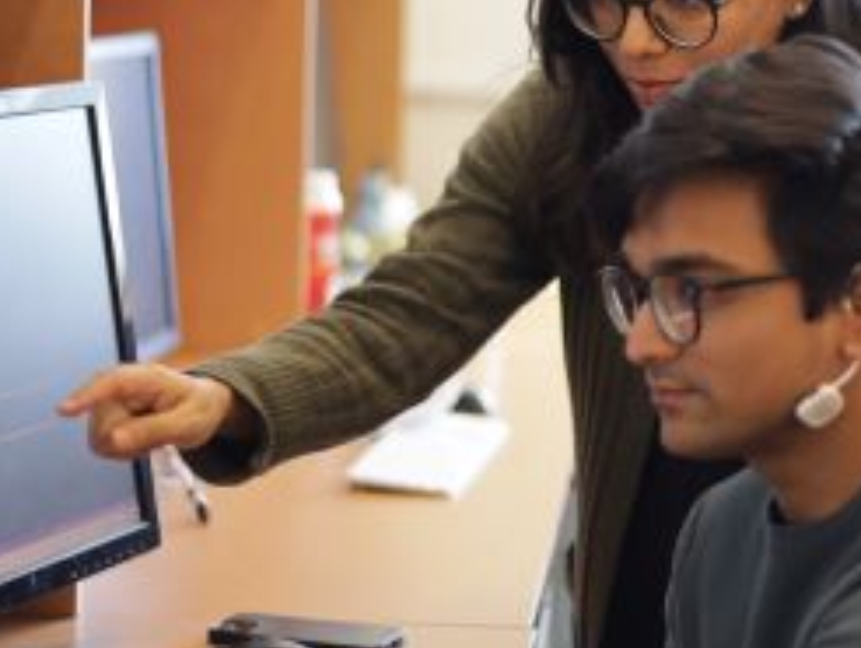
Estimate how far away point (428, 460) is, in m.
2.928
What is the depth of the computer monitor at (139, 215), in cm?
293.4
